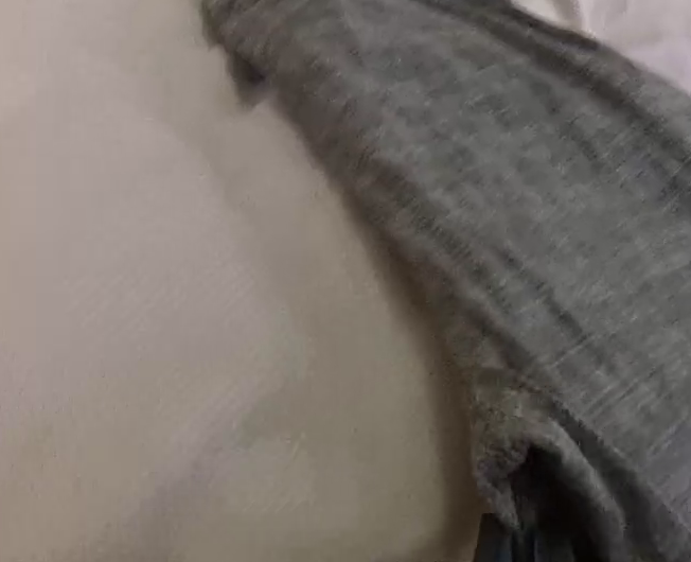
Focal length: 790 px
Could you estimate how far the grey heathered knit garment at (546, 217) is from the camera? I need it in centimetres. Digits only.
24.6
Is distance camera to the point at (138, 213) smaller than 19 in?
yes
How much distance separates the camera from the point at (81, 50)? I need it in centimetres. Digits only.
28.0
